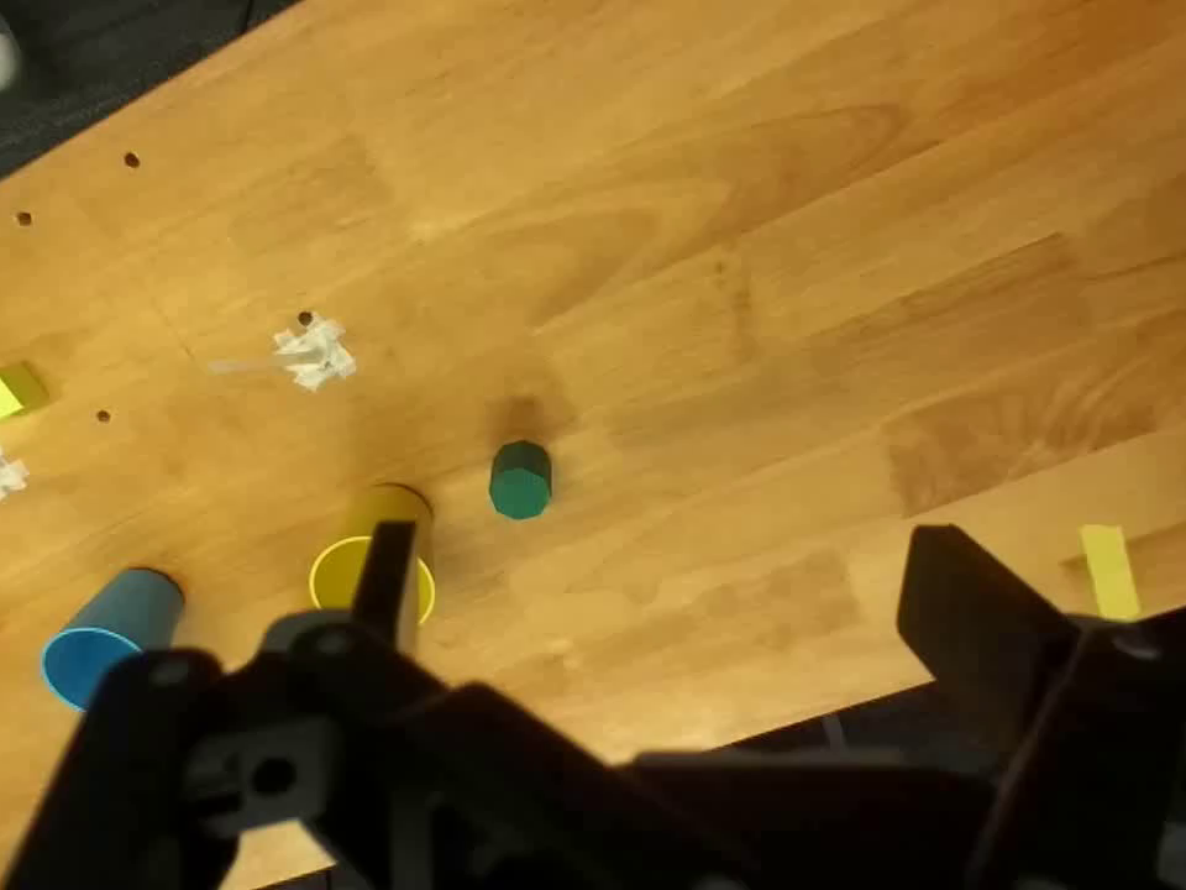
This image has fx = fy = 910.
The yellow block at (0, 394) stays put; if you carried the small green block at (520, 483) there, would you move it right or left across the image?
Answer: Left.
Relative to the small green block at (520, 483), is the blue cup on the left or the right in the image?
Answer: Left.
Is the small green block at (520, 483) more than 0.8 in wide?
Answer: Yes.
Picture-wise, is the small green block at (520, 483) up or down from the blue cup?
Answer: Up.
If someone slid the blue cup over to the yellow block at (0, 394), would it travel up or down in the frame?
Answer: Up.
